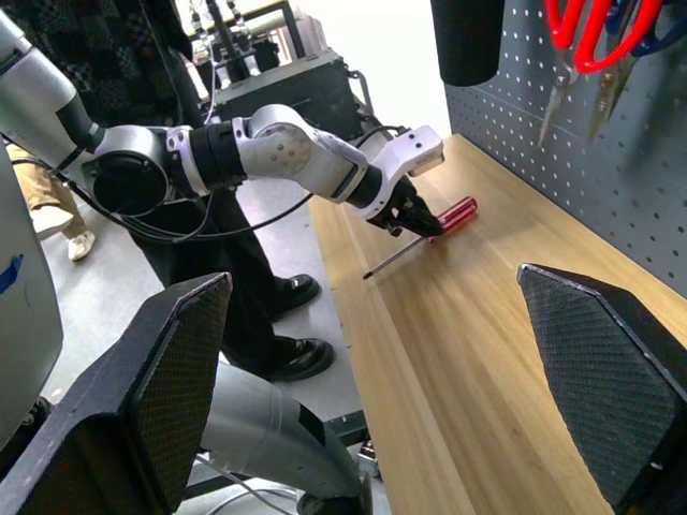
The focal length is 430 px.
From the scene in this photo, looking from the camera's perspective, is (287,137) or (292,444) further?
(292,444)

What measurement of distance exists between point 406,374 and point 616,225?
25.3 centimetres

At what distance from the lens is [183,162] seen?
1.263ft

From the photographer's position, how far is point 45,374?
0.277 meters

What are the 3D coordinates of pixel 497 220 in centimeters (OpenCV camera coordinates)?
(19.6, -4.5, 51.3)

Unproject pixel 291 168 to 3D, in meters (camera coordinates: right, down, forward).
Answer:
(-0.042, -0.083, 0.401)

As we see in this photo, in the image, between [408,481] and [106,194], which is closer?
[408,481]

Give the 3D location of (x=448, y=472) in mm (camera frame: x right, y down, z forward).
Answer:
(79, 152, 298)

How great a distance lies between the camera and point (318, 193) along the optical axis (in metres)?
0.433

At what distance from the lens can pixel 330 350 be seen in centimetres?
127.5

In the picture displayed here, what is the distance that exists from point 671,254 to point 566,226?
0.402 ft

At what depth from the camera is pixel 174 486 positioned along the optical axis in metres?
0.070

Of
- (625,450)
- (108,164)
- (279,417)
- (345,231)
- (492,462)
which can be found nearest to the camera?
(625,450)

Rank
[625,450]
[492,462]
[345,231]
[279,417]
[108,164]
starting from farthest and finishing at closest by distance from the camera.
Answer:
1. [345,231]
2. [279,417]
3. [108,164]
4. [492,462]
5. [625,450]

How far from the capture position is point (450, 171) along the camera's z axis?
2.123 ft

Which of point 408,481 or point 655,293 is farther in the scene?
point 655,293

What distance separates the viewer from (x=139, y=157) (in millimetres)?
360

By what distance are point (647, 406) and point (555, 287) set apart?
0.098 ft

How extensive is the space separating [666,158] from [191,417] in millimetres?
389

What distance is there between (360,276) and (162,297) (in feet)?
1.403

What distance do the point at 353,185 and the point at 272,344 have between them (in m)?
0.876

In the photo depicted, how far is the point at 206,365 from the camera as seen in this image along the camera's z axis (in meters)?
0.085

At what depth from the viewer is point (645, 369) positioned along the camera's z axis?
2.47 inches
